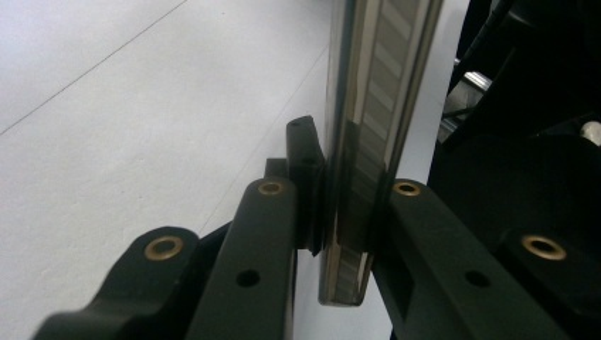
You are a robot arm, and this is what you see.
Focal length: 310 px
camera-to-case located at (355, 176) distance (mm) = 71
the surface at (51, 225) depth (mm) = 123
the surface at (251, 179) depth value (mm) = 164
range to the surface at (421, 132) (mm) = 234
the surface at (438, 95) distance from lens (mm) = 263
